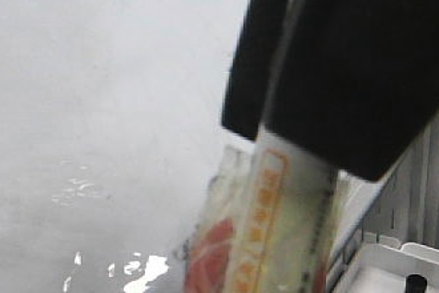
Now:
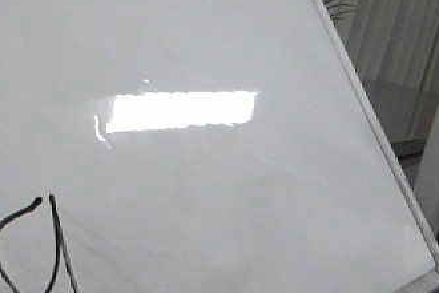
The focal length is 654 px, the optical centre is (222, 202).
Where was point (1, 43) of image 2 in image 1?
out of view
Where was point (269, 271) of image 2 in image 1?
hidden
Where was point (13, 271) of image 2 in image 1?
out of view
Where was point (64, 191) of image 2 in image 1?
out of view
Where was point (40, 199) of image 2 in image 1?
out of view
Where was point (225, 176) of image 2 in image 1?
out of view
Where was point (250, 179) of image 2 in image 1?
out of view
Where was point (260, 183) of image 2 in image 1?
out of view
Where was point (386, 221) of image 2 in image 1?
out of view
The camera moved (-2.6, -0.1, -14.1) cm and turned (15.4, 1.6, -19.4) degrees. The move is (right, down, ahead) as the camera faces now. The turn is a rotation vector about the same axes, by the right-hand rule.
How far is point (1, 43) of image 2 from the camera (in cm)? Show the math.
In image 1: out of view, so can't triangulate
Depth ≈ 36.2 cm
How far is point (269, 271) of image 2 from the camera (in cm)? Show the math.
In image 1: hidden, so can't triangulate
Depth ≈ 46.4 cm
